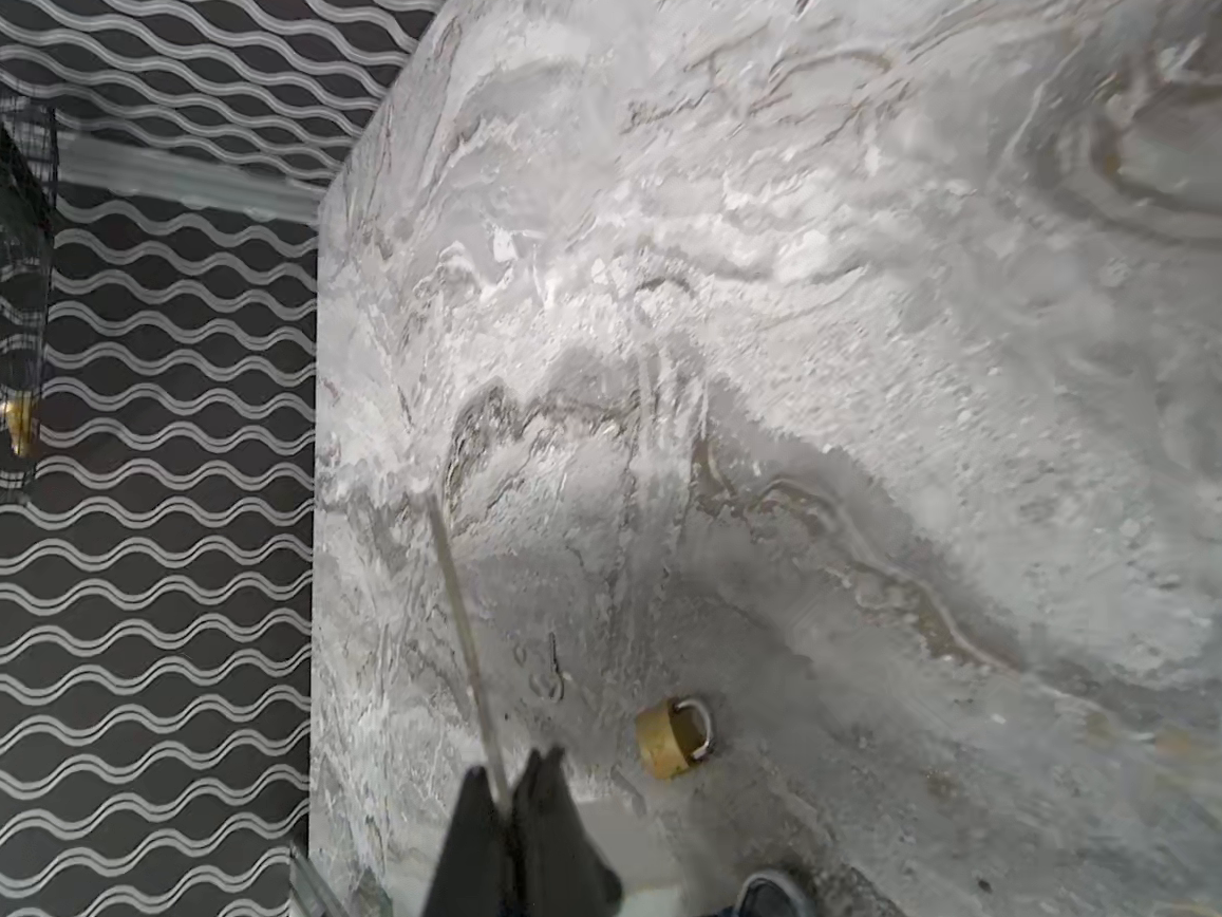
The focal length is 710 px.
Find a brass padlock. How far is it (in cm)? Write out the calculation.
Pixel: (677, 736)
Edges: (640, 753), (710, 718)
Apparent span = sqrt((710 - 640)**2 + (753 - 718)**2) = 78 px
Physical span ~ 3.2 cm
Distance from the camera = focal length * physical span / apparent span = 710 * 3.2 / 78 = 29.1 cm
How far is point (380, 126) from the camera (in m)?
0.689
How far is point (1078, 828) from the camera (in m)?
0.174
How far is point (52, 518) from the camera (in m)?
0.751
